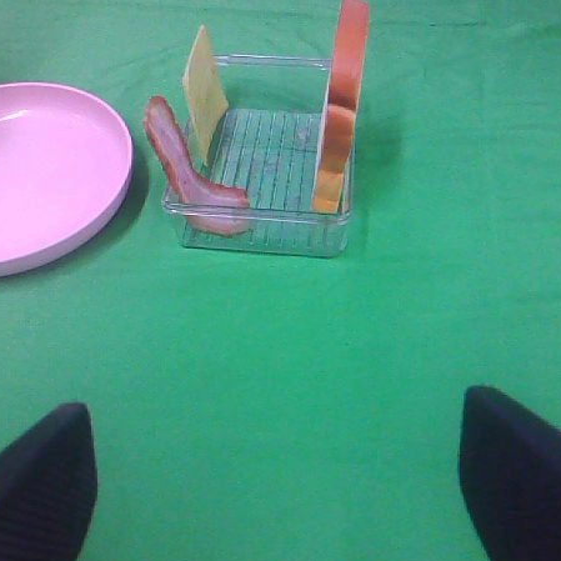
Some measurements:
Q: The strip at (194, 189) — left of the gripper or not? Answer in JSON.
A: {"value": true}
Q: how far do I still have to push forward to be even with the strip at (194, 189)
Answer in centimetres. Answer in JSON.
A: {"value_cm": 34.7}
